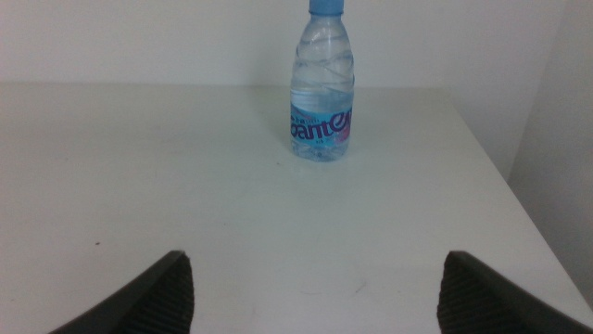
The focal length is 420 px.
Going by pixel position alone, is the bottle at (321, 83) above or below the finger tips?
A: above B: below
A: above
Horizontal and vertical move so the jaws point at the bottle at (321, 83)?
right: 1.7 cm and up: 0.6 cm
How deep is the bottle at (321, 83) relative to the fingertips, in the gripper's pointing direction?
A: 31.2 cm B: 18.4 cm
A: 31.2 cm
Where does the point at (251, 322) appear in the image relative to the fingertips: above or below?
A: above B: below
B: below
